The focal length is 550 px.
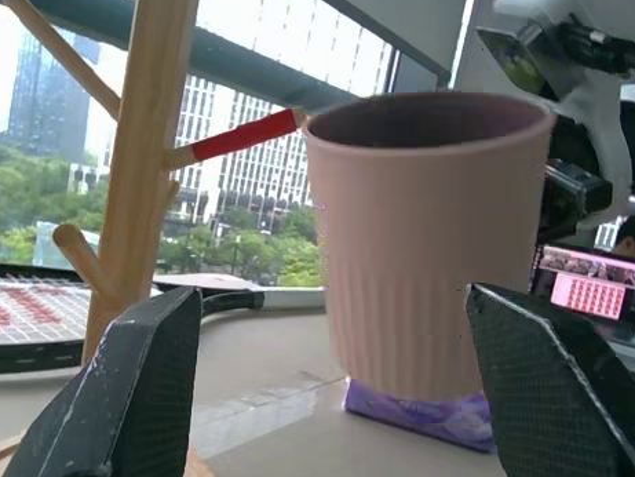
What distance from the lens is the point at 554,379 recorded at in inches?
2.82

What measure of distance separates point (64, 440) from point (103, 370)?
0.43 inches

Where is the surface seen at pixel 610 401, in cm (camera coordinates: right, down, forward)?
(3.4, 1.9, 6.4)

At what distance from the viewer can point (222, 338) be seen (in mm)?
561

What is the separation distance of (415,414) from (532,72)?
0.263m

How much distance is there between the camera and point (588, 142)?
30.0cm

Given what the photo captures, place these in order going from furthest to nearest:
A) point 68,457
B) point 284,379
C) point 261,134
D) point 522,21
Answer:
point 284,379
point 522,21
point 261,134
point 68,457

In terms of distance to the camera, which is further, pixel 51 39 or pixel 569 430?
pixel 51 39

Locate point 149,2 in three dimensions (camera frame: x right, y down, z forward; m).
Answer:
(-0.066, -0.092, 0.213)

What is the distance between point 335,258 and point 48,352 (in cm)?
26.2

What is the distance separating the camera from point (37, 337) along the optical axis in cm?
42.4

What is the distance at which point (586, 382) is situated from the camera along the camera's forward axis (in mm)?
66

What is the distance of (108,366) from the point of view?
0.223ft

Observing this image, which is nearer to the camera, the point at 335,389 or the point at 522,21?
the point at 522,21

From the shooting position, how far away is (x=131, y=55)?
0.710 feet

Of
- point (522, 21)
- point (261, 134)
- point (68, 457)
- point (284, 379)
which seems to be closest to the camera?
point (68, 457)

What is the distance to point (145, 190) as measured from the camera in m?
0.225

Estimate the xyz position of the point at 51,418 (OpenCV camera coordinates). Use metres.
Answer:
(-0.032, 0.021, 0.062)

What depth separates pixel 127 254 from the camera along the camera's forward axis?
0.226m

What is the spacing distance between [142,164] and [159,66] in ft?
0.130

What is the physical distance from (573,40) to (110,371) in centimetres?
26.7

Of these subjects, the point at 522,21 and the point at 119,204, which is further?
the point at 522,21
